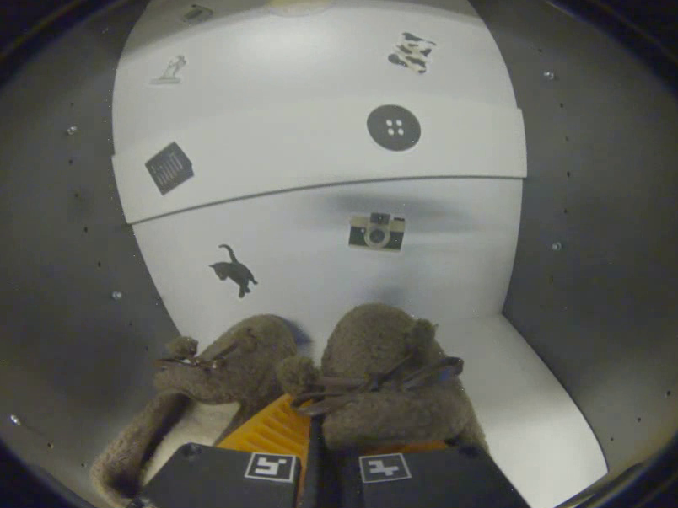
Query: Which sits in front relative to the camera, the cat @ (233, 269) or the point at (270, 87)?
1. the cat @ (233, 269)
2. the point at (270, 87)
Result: 2. the point at (270, 87)
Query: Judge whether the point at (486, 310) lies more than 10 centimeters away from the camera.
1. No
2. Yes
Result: 2. Yes
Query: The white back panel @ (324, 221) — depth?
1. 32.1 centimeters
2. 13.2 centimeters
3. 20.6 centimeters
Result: 3. 20.6 centimeters
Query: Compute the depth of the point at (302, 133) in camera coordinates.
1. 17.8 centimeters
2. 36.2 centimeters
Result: 1. 17.8 centimeters
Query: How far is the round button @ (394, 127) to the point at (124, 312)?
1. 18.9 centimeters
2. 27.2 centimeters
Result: 2. 27.2 centimeters
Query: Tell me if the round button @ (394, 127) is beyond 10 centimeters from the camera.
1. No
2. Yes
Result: 2. Yes
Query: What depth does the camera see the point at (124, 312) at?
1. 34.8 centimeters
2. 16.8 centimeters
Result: 2. 16.8 centimeters
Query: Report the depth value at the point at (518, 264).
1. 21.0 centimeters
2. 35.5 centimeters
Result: 1. 21.0 centimeters
